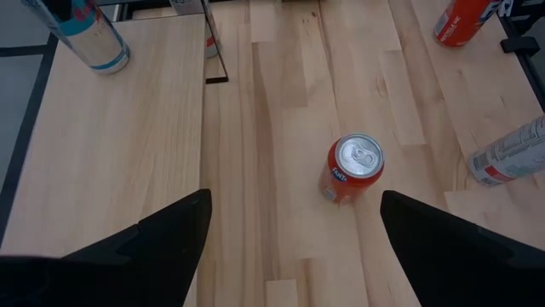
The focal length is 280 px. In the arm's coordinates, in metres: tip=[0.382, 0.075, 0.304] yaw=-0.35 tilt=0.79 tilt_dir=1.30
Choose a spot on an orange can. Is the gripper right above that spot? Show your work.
Orange can: pixel (353, 167)
Going straight down, the gripper lands at: (300, 262)
Offset right in the image ~ 0.063 m
Offset up in the image ~ 0.090 m
Image right, in the arm's axes = (cos(yaw), sin(yaw)) = (cos(-0.35), sin(-0.35)) = (0.939, -0.343)
Image up, in the arm's axes = (-sin(yaw), cos(yaw)) = (0.343, 0.939)
Move = offset right * image right + offset up * image up = 0.063 * (0.939, -0.343) + 0.090 * (0.343, 0.939) = (0.090, 0.063) m
Goal = tip + move = (0.382, 0.075) + (0.090, 0.063) = (0.472, 0.138) m
Length of the move = sqrt(0.090**2 + 0.063**2) = 0.110 m
Lined up (within 0.02 m)? 0.110 >= 0.02, so no
